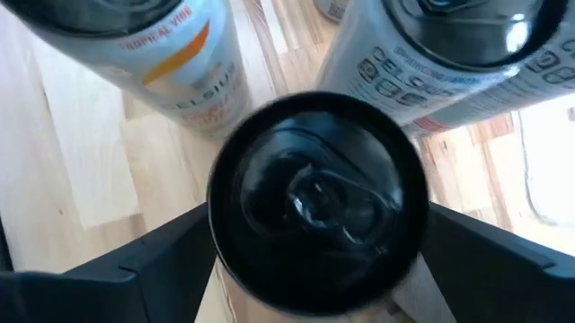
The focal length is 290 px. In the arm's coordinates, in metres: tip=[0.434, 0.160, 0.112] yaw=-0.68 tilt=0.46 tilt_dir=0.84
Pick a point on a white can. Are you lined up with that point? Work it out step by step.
White can: at (544, 82)
Going straight down, the gripper lands at: (320, 210)
Gap right in the image ≈ 0.091 m
Gap up in the image ≈ 0.052 m
Image right, in the arm's axes = (cos(yaw), sin(yaw)) = (cos(-0.68), sin(-0.68)) = (0.778, -0.629)
Image up, in the arm's axes = (-sin(yaw), cos(yaw)) = (0.629, 0.778)
Move = gap right * image right + gap up * image up = 0.091 * (0.778, -0.629) + 0.052 * (0.629, 0.778) = (0.104, -0.017) m
Target = tip + move = (0.434, 0.160) + (0.104, -0.017) = (0.538, 0.143) m
Distance to move = sqrt(0.104^2 + (-0.017)^2) = 0.105 m
Lined up (within 0.02 m)? 0.105 >= 0.02, so no
